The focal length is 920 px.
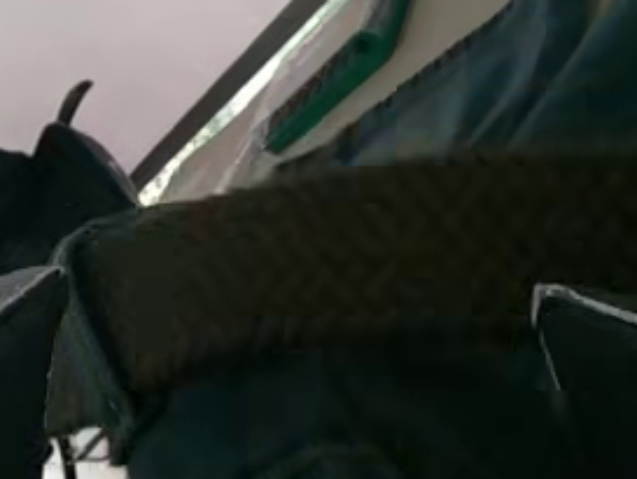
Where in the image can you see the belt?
(481,239)

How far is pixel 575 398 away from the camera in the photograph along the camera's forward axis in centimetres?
10.6

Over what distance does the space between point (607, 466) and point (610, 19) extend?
287 mm

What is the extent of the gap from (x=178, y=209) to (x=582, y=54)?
247 mm

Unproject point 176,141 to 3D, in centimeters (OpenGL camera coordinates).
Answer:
(-19.1, 13.1, -122.3)

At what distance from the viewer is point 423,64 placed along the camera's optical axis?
22.24 inches

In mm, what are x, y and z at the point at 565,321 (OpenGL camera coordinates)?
(28, -9, -105)

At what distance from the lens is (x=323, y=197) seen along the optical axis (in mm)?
136

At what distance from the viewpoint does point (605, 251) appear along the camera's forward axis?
0.417 ft

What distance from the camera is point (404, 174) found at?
134 mm

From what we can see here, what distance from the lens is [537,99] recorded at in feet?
1.19

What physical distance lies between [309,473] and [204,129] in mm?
1080

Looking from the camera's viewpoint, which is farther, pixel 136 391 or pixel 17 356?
pixel 136 391

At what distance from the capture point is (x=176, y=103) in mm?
1187

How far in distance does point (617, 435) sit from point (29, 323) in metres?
0.06

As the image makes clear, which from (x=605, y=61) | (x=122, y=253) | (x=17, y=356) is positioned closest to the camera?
(x=17, y=356)

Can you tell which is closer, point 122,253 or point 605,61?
point 122,253

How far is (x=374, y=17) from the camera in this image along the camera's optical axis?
651 mm
